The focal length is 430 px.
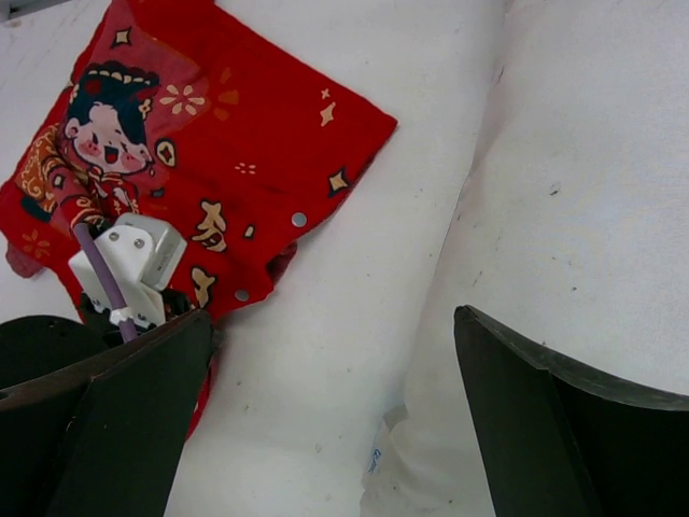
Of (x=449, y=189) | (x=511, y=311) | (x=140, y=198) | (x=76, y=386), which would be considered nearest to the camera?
(x=76, y=386)

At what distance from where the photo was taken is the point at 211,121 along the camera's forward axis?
455 millimetres

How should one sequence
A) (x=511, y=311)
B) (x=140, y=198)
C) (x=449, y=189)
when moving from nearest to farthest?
(x=511, y=311) < (x=449, y=189) < (x=140, y=198)

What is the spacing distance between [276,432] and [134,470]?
35.4cm

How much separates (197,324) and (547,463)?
103 mm

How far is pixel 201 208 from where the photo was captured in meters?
0.455

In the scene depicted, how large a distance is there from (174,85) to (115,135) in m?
0.091

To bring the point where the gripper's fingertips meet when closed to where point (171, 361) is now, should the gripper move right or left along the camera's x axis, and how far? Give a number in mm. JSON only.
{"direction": "left", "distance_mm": 43}

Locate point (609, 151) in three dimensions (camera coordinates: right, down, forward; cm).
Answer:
(10.2, -4.3, 16.3)

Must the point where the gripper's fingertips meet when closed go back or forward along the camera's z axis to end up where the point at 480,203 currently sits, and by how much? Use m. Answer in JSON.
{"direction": "forward", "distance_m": 0.057}

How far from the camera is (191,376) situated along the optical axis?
0.426 ft

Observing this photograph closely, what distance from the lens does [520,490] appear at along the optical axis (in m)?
0.094

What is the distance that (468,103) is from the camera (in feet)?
1.179

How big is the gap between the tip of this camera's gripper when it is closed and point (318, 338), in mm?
266

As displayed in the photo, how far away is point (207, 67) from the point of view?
0.466 m

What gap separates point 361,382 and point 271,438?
119mm

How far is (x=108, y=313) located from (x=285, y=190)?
0.198m

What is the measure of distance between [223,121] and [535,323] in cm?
38.8

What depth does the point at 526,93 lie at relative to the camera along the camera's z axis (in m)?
0.196

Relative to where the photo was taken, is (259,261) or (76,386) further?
(259,261)

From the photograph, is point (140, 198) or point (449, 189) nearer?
point (449, 189)

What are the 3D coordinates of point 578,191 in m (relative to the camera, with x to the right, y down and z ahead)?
(0.093, -0.028, 0.169)

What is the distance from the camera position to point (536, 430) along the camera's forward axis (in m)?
0.085

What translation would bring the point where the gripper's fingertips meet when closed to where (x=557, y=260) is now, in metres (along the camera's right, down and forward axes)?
(0.091, -0.020, 0.023)

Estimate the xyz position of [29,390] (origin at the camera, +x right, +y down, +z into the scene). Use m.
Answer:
(-0.060, 0.024, 0.080)

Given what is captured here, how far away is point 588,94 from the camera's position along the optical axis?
0.172 metres

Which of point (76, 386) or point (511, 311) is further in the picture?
point (511, 311)
